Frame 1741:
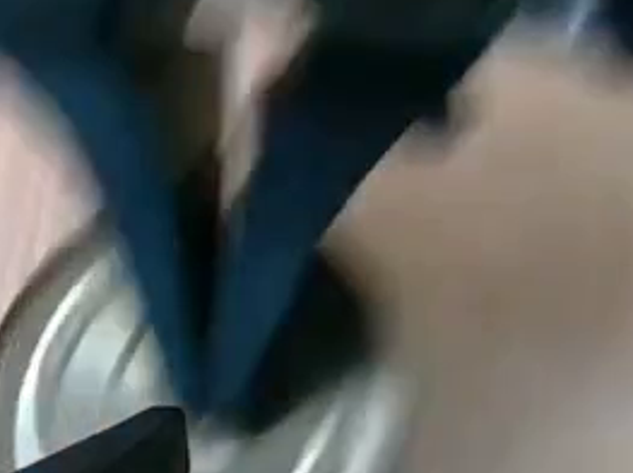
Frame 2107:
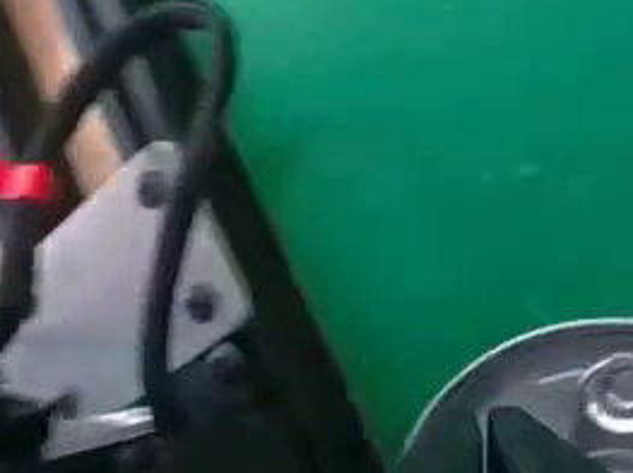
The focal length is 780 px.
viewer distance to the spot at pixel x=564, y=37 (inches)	6.4
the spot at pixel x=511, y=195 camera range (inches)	6.6
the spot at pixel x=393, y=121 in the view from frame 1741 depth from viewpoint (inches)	4.6
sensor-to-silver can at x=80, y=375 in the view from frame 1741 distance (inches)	7.5
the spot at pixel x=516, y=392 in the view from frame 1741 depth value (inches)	7.1
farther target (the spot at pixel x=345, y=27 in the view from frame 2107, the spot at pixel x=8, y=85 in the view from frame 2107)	spot at pixel x=8, y=85 in the view from frame 2107
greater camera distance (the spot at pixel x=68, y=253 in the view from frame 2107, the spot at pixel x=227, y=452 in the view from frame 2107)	spot at pixel x=68, y=253 in the view from frame 2107
